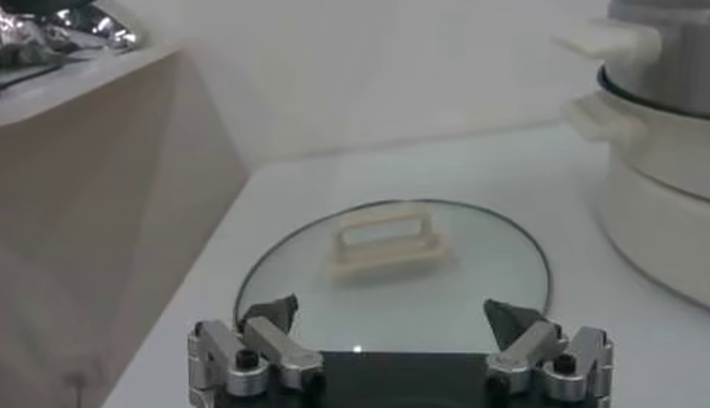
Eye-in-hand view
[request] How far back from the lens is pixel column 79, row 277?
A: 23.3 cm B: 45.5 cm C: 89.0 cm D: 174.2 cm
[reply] C
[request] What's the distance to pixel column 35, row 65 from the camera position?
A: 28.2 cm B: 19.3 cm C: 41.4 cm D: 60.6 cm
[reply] D
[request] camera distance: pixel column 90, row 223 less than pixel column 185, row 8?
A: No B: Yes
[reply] A
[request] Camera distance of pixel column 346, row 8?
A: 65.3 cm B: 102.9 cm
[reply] A
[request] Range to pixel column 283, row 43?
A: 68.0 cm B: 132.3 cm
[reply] A
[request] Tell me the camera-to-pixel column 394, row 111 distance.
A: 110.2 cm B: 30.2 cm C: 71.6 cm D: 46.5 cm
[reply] C
